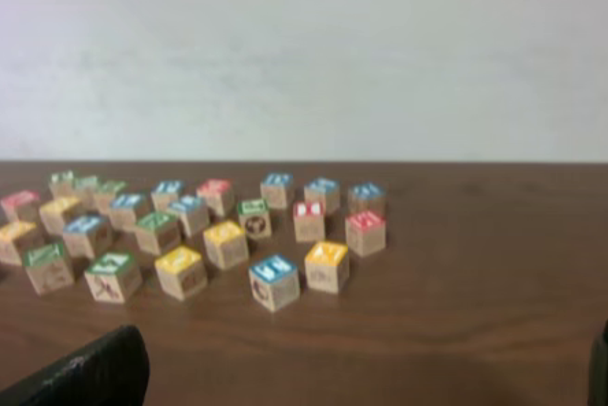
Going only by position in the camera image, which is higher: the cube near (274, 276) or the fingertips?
the cube near (274, 276)
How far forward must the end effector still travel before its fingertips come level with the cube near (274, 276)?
23.0 cm
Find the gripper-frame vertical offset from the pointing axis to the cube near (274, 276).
13.1 cm down
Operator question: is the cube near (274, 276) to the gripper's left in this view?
yes
